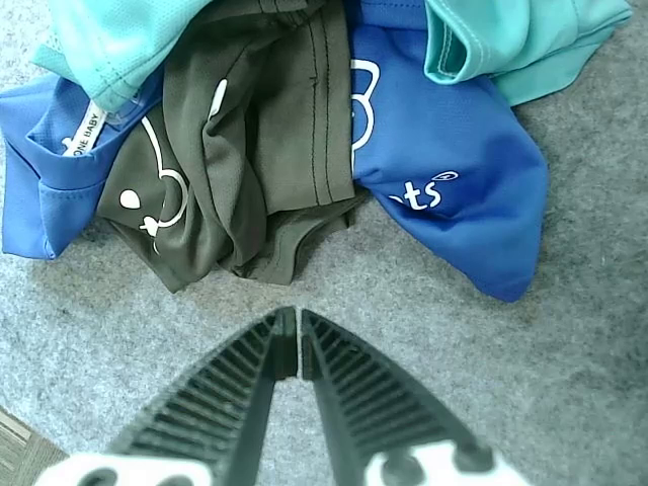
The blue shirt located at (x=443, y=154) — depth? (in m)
That's 0.210 m.
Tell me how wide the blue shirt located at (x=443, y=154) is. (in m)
Maybe 0.076 m.
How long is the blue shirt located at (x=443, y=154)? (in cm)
I'd put the blue shirt located at (x=443, y=154) at 12.3 cm.
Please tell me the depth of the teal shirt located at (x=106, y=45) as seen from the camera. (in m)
Looks like 0.185 m.
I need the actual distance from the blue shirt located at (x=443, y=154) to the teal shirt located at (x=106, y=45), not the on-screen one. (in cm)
About 15.0 cm, straight-line.
